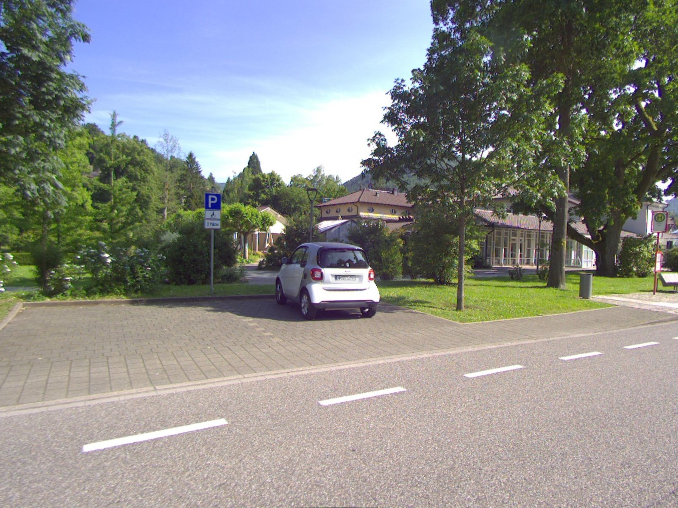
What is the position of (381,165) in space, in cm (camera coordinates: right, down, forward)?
(109, -220, 1077)

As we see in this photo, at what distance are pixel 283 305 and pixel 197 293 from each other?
87.8 inches

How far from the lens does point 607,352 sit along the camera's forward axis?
22.0 ft

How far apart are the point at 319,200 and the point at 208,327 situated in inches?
2631

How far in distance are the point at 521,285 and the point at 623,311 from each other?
5.05m

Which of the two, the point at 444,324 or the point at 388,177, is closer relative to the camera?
the point at 444,324

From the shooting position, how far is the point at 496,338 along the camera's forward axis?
24.7 ft

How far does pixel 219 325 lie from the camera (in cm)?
744

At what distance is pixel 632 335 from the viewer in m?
8.15

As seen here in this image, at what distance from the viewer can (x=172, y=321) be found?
7.61m

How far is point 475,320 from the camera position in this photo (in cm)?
918

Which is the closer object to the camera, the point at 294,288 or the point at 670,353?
the point at 670,353

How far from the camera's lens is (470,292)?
13386 millimetres

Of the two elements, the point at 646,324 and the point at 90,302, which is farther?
the point at 646,324

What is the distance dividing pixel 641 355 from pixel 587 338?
4.53ft

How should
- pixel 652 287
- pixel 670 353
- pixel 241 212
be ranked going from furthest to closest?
pixel 241 212 > pixel 652 287 > pixel 670 353

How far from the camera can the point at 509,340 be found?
7.49 metres

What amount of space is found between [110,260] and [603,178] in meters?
25.3

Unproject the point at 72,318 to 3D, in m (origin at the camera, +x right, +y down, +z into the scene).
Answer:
(-4.79, 1.12, 7.53)

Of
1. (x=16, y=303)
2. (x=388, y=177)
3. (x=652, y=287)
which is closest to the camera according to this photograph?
(x=16, y=303)

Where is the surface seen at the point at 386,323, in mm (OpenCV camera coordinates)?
(959, 1345, 8441)

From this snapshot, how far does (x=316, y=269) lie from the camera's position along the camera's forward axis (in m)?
8.57

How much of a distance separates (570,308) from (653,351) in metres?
4.43
